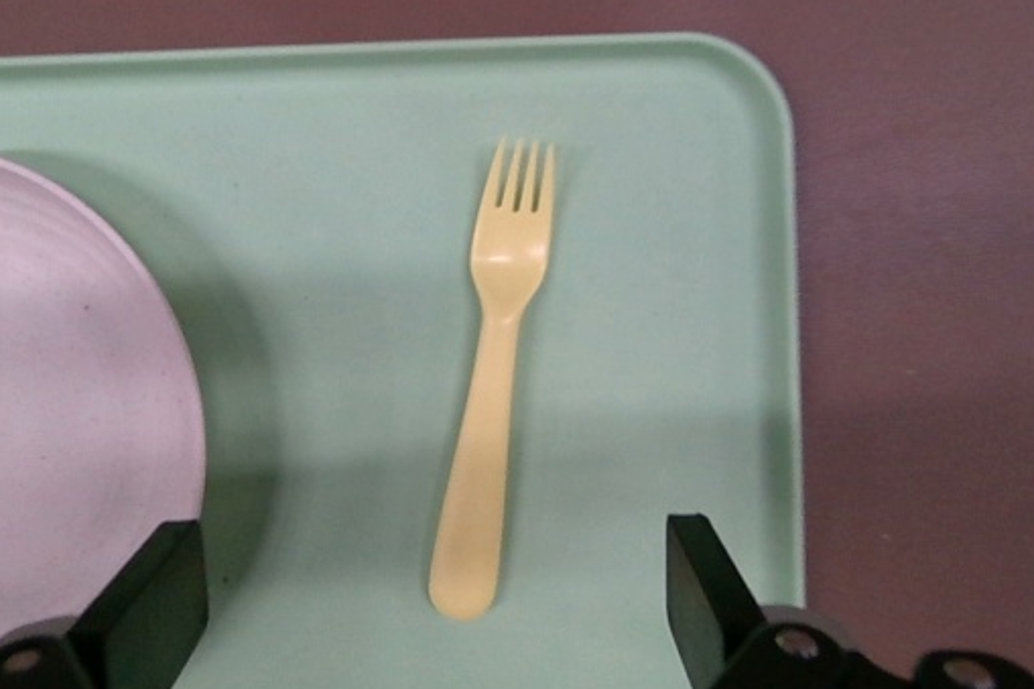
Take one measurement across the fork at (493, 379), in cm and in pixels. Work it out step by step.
Real size ~ 15.6 cm
Opposite edges: (463, 619), (523, 143)
Size in the image = sqrt((523 - 463)**2 + (619 - 143)**2) = 480 px
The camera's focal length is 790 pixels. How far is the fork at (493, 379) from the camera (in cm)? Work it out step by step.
Depth = focal length * real size / size in the image = 790 * 15.6 / 480 = 25.7 cm
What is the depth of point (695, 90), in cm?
25.8
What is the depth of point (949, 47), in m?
0.257
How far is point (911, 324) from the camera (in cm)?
25.5
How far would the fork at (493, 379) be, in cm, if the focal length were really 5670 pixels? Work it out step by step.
Depth = focal length * real size / size in the image = 5670 * 15.6 / 480 = 184.3 cm
